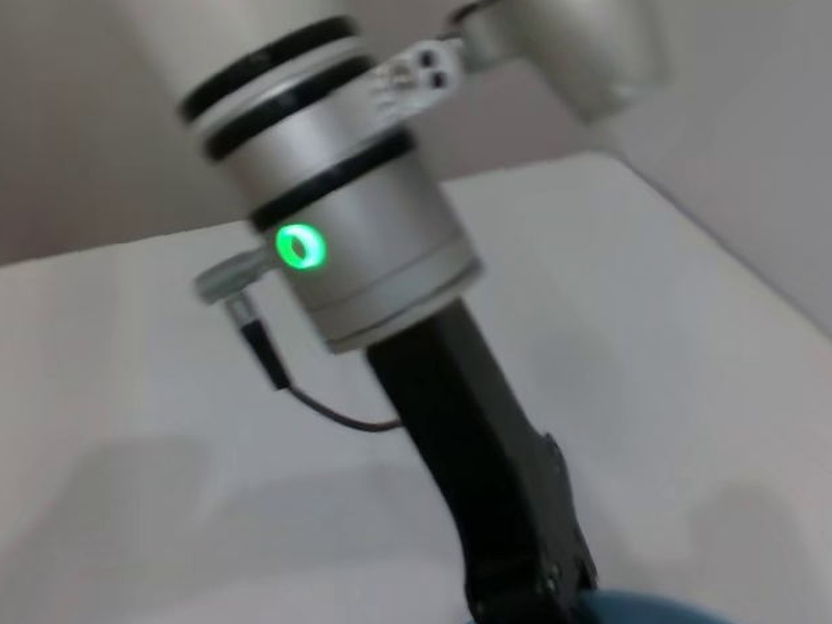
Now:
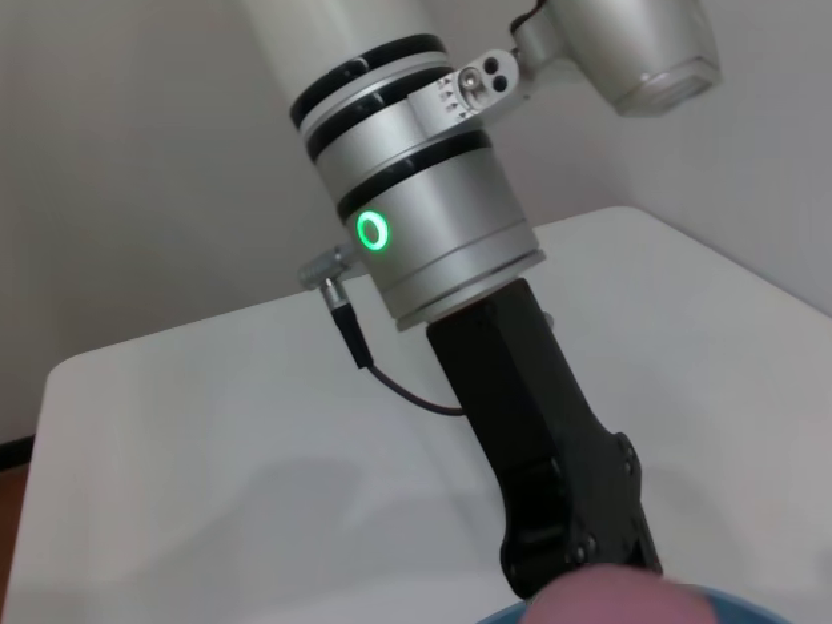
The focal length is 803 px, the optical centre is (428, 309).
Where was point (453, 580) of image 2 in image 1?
[362, 607]
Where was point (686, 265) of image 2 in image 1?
[661, 245]
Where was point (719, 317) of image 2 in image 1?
[690, 315]
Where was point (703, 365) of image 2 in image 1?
[667, 372]
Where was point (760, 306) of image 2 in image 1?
[736, 307]
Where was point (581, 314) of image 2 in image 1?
[541, 291]
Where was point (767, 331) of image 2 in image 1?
[739, 340]
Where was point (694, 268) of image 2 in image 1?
[670, 249]
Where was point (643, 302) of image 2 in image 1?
[611, 285]
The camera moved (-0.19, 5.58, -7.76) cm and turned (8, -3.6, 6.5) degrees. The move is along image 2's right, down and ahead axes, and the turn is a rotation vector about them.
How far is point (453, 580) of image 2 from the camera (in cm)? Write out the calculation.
Same point in image 1: (362, 607)
Lens distortion: small
With the camera's turn undone = (362, 607) rotated by (-8, 3.6, -6.5) degrees = (453, 745)
Parallax in y = 745 − 580 = 165 px
Pixels from centre = 745 − 309 = 436 px
Depth = (focal length × move down − pixels from centre × move ahead) ÷ parallax = (803 × 5.58 − 436 × (-7.76)) ÷ 165 = (4480.74 − (-3383.36)) ÷ 165 = 7864.1 ÷ 165 = 47.7 cm
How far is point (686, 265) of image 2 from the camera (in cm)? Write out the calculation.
Same point in image 1: (661, 245)
Lens distortion: small
With the camera's turn undone = (661, 245) rotated by (-8, 3.6, -6.5) degrees = (713, 328)
Parallax in y = 328 − 265 = 63 px
Pixels from centre = 328 − 309 = 19 px
Depth = (focal length × move down − pixels from centre × move ahead) ÷ parallax = (803 × 5.58 − 19 × (-7.76)) ÷ 63 = (4480.74 − (-147.44)) ÷ 63 = 4628.18 ÷ 63 = 73.5 cm
